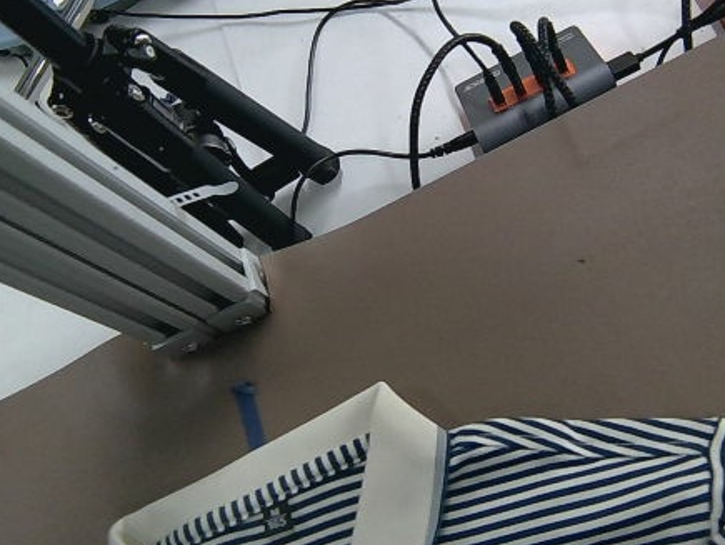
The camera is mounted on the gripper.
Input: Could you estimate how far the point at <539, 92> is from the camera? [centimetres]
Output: 48.8
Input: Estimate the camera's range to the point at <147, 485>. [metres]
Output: 0.419
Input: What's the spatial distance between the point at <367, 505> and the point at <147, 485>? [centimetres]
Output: 12.9
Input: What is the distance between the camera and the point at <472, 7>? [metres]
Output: 0.571
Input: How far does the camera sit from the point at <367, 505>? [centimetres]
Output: 36.2
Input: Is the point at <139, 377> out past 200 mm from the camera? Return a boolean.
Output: true
